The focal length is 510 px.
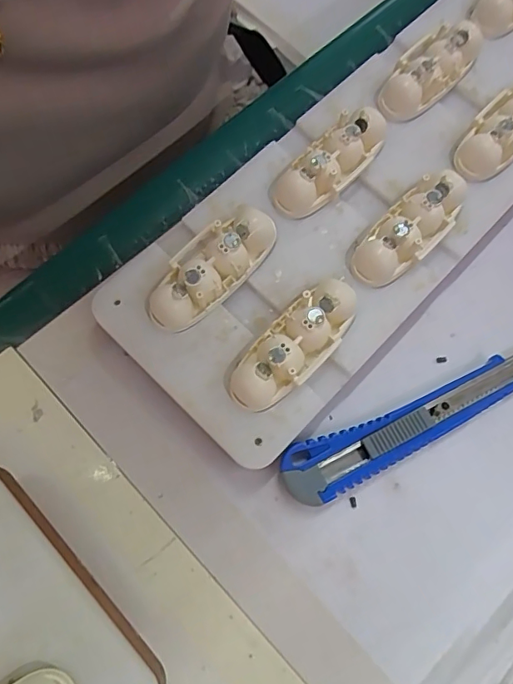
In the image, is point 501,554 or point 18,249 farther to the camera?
point 18,249

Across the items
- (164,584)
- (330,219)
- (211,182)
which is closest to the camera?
(164,584)

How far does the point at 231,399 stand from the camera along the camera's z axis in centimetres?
20.0

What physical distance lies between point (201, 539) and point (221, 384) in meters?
0.062

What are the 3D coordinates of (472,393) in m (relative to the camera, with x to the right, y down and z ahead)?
(0.092, 0.022, 0.216)

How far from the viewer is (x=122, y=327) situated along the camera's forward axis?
0.698 feet

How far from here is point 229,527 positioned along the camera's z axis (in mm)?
202

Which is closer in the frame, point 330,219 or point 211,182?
point 330,219

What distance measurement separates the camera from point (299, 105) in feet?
0.871

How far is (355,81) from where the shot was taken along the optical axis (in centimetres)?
24.5

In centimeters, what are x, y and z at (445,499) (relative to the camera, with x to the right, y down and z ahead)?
(7.9, 6.6, 21.1)

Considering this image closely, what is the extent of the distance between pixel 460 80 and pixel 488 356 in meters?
0.136

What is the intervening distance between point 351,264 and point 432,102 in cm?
9.4

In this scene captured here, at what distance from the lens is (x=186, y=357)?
20.4 centimetres

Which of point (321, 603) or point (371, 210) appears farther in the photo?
point (371, 210)

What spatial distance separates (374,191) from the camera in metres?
0.232

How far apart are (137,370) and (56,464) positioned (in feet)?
0.164

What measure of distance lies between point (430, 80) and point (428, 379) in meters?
0.136

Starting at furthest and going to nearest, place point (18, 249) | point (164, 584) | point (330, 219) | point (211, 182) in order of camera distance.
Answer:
1. point (18, 249)
2. point (211, 182)
3. point (330, 219)
4. point (164, 584)

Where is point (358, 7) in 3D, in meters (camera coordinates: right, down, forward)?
(0.133, -0.435, 0.661)

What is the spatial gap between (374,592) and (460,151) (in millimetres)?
194

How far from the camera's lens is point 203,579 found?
197mm

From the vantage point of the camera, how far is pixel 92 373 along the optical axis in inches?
8.54
